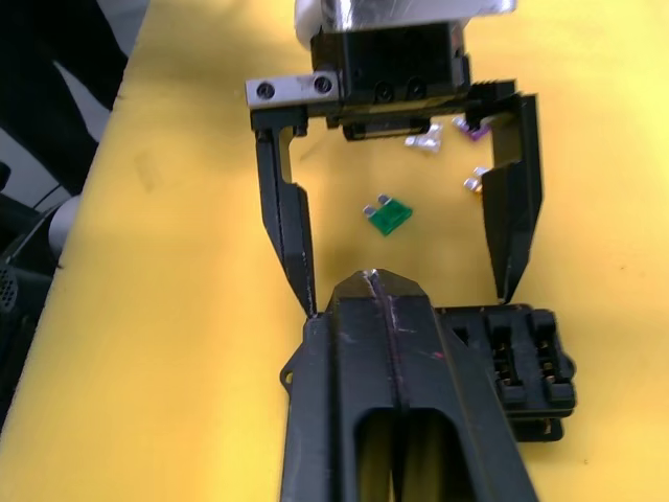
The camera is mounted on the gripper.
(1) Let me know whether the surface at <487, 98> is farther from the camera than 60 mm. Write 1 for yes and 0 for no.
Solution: 1
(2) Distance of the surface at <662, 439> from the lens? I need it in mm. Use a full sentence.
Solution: The surface at <662, 439> appears at a camera distance of 153 mm.
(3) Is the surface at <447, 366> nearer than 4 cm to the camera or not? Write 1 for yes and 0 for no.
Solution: 0
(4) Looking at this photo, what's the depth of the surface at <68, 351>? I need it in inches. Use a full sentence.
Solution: The surface at <68, 351> is at a depth of 6.8 in.
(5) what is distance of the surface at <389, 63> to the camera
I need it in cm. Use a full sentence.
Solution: In this image, the depth of the surface at <389, 63> is roughly 13.1 cm.
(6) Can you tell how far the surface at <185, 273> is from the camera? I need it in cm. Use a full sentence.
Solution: From where the picture was taken, the surface at <185, 273> is about 18.7 cm away.
